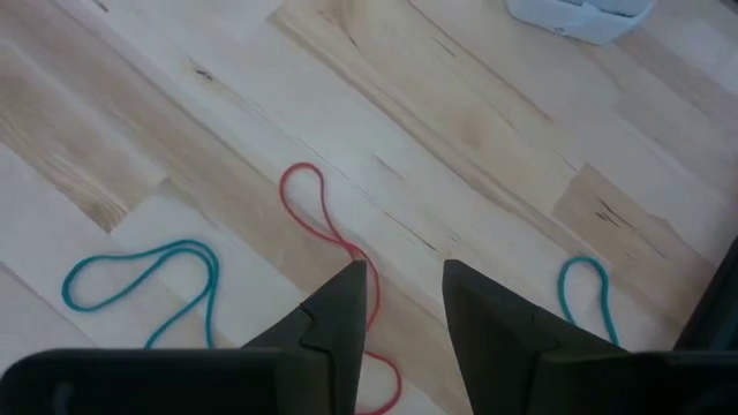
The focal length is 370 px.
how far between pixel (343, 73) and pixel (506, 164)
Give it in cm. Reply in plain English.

The distance is about 11.7 centimetres.

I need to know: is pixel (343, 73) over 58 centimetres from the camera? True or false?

false

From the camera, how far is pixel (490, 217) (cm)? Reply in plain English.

The camera is 22.6 centimetres from pixel (490, 217).

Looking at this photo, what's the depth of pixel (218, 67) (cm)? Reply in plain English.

The camera is 22.5 centimetres from pixel (218, 67).

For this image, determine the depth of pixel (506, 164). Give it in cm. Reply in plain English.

It's about 23.3 centimetres away.

